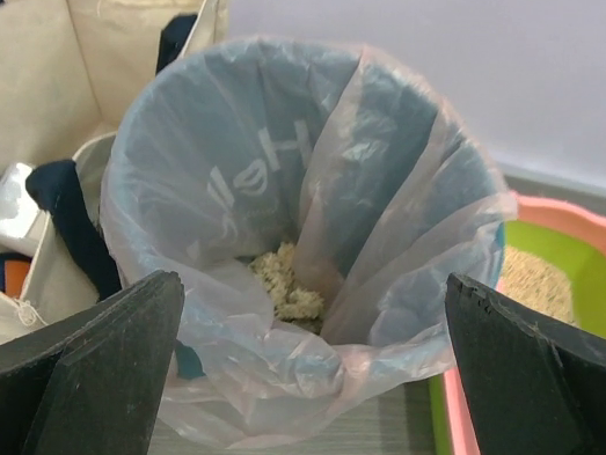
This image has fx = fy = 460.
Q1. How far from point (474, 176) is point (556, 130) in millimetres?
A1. roughly 503 mm

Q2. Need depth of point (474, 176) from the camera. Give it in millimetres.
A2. roughly 313 mm

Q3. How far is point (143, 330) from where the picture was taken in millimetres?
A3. roughly 119 mm

